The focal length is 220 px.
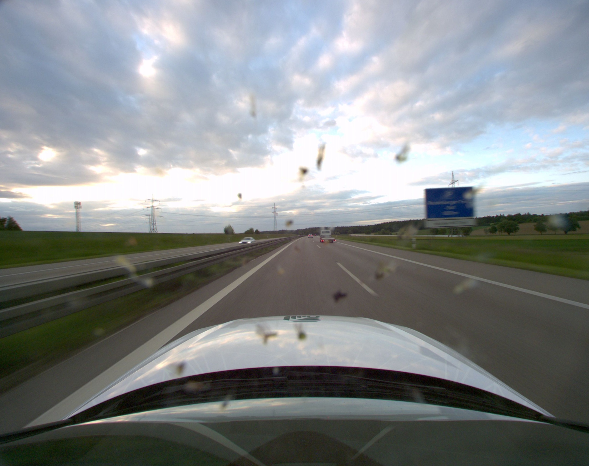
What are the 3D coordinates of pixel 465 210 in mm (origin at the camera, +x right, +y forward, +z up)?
(13517, 17912, 1681)

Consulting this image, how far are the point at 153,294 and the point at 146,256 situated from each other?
18888 mm

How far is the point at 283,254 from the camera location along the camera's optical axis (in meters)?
16.7

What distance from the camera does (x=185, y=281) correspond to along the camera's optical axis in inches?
279

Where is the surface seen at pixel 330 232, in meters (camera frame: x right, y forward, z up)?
(5.71, 39.05, -0.10)

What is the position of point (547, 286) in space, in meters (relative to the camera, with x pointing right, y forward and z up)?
(6.74, 5.97, -1.47)

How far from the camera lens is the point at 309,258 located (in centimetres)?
1360

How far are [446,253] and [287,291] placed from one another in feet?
43.1

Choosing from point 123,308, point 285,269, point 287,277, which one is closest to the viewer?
point 123,308

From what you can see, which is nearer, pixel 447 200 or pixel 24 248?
pixel 447 200

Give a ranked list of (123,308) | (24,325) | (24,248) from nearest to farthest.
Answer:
(24,325), (123,308), (24,248)

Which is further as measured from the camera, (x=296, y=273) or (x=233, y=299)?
(x=296, y=273)

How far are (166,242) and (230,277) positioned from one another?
36.1 metres

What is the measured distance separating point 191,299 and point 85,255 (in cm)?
2337

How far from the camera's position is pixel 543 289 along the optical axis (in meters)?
5.65

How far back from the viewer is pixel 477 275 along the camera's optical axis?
7.55 meters

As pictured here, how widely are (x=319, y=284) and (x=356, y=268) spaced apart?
3.61 meters

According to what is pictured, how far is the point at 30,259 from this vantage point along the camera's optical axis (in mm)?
16818

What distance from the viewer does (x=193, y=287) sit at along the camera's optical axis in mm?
6427

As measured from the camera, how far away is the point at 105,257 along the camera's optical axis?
20407 millimetres

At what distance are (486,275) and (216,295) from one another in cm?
883

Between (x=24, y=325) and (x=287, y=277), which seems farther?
(x=287, y=277)

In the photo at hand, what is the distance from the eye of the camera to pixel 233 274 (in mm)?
8485
